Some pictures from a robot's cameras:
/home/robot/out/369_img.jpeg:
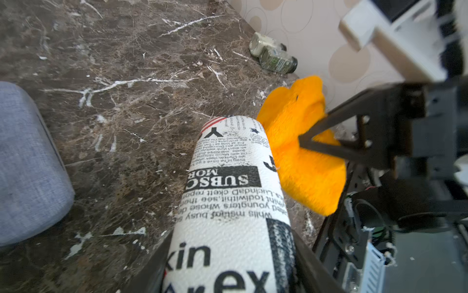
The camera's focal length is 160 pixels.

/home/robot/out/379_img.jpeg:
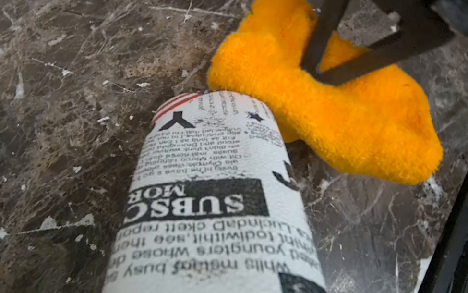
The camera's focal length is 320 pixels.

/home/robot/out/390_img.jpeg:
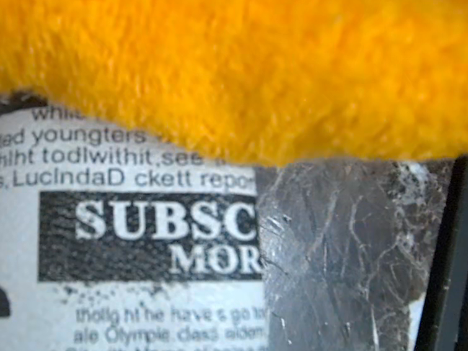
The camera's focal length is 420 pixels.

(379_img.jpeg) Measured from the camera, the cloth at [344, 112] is 19 centimetres away.
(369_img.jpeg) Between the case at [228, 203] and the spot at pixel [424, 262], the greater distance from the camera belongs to the spot at pixel [424, 262].
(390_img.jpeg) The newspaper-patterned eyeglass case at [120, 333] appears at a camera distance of 7 centimetres.
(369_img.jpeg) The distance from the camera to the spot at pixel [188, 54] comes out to 37 centimetres.
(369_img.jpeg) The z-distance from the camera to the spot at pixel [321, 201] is 18 centimetres.
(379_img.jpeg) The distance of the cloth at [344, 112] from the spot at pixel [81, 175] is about 17 centimetres.
